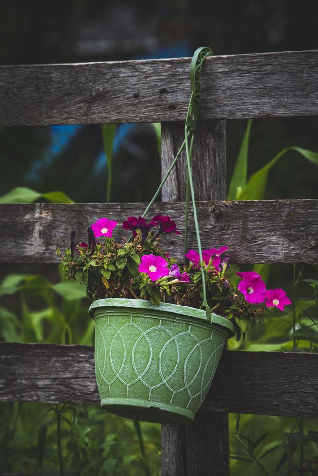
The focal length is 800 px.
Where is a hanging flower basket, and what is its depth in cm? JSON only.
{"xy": [150, 321], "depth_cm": 137.4}
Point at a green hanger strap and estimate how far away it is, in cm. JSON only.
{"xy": [189, 149], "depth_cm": 161.4}
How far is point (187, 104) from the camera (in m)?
1.611
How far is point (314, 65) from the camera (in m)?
1.564
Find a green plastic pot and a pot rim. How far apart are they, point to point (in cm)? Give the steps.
Green plastic pot: at (155, 358), depth: about 136.5 cm
Pot rim: at (162, 307), depth: about 137.1 cm
Offset in the image plane: about 8.6 cm
Depth offset = 137.1 - 136.5 = 0.6 cm
Distance = sqrt(offset in the image plane^2 + depth offset^2) = sqrt(8.6^2 + 0.6^2) = 8.6 cm
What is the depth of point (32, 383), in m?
1.659
